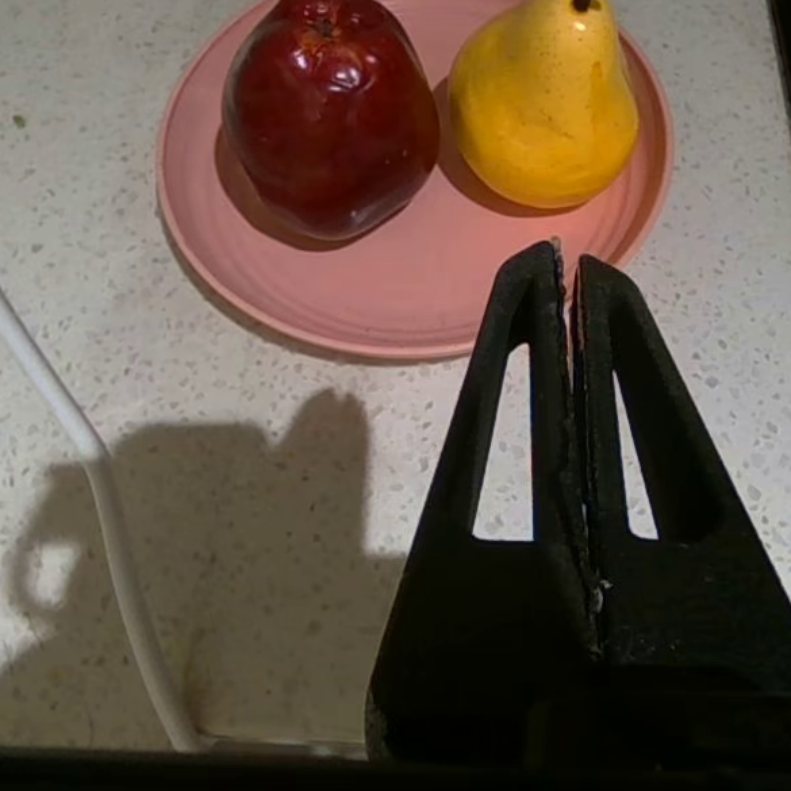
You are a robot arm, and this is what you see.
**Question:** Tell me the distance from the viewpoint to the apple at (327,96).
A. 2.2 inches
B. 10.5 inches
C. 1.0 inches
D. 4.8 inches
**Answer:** B. 10.5 inches

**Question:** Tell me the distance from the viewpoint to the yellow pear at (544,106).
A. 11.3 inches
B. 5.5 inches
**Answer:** A. 11.3 inches

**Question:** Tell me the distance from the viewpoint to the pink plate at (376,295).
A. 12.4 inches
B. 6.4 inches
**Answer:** A. 12.4 inches

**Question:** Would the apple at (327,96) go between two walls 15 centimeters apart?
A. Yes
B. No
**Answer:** A. Yes

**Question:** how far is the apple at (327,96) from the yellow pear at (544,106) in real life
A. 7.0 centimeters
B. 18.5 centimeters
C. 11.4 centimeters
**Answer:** A. 7.0 centimeters

